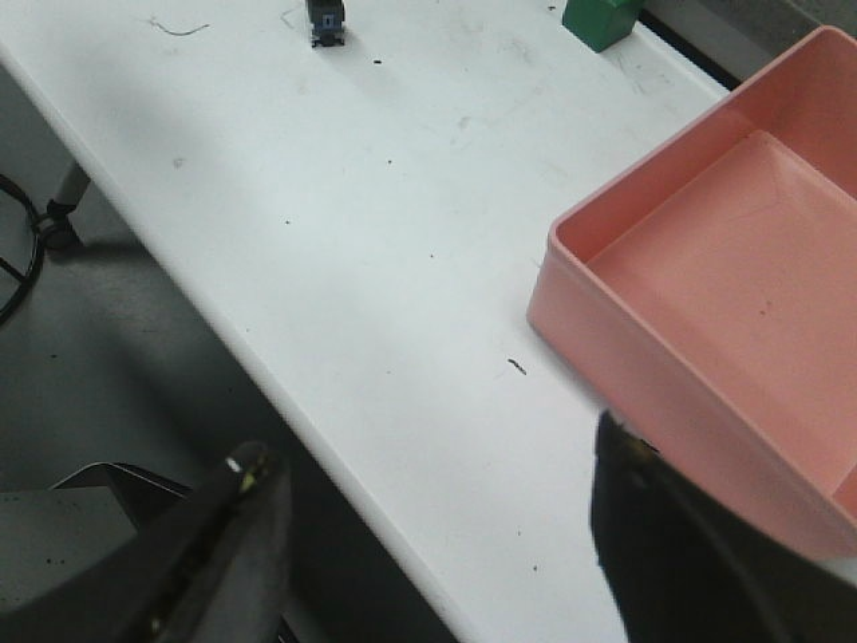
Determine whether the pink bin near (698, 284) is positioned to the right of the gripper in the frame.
yes

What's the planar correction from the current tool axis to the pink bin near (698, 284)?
right: 194 millimetres, down: 84 millimetres

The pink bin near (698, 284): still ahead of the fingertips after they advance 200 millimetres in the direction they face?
yes

